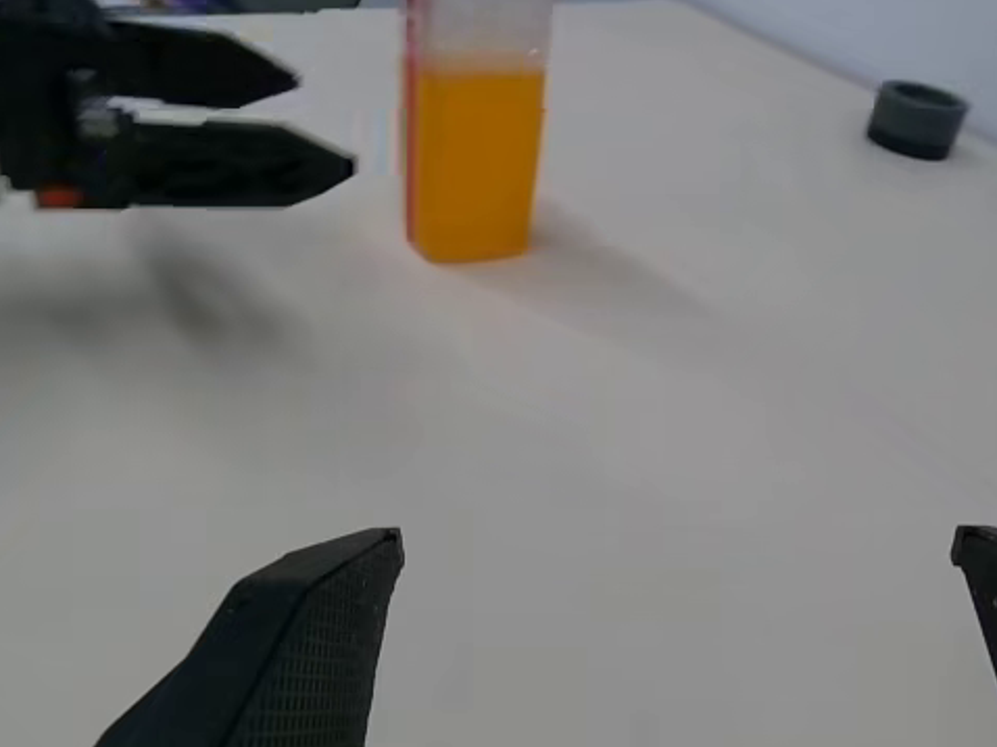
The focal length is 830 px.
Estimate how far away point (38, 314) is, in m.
0.299
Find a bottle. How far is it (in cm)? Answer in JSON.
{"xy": [478, 28], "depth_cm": 32.7}
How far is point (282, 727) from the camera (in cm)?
6.7
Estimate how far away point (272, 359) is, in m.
0.302
